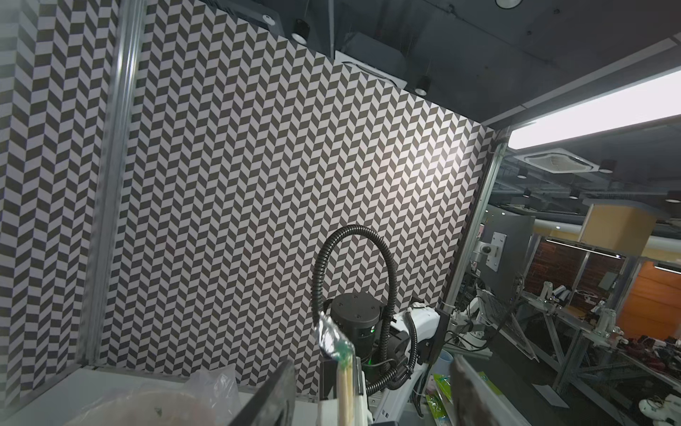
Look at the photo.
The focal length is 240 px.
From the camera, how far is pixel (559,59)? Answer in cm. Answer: 233.5 cm.
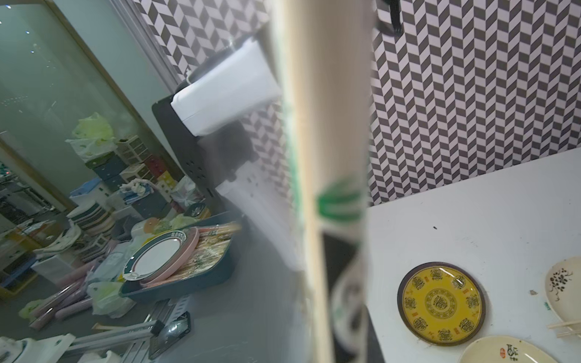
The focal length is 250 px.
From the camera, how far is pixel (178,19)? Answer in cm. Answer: 56.7 cm.
